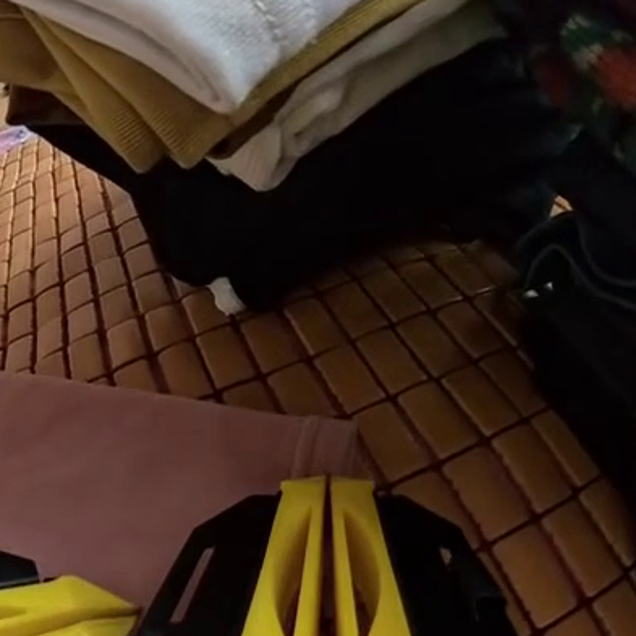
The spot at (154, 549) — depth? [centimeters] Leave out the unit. 17.9
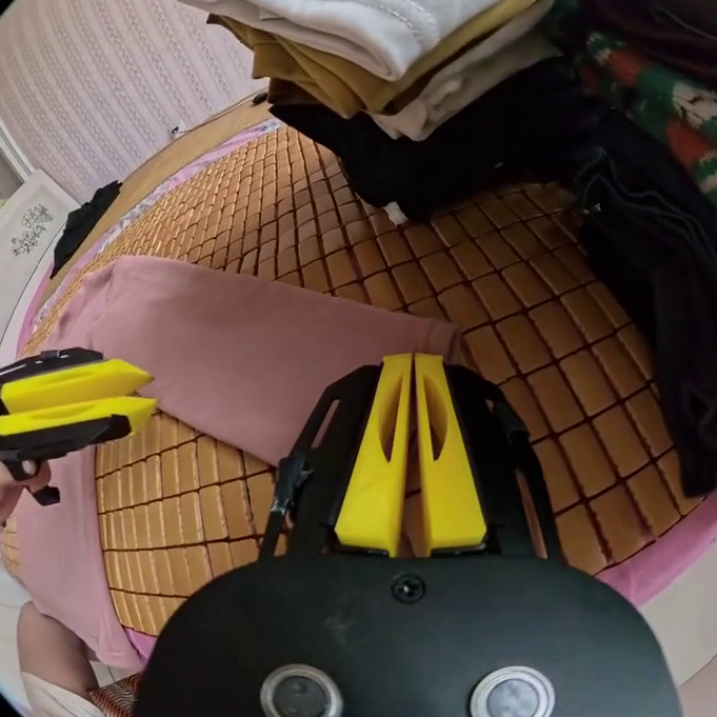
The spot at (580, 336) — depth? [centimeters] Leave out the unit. 16.6
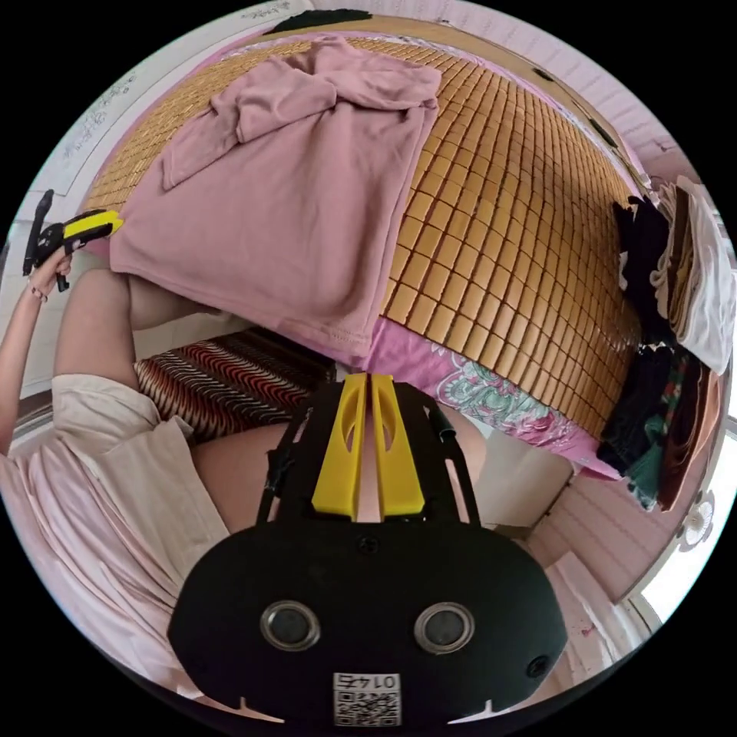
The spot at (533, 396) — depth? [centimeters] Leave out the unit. 24.0
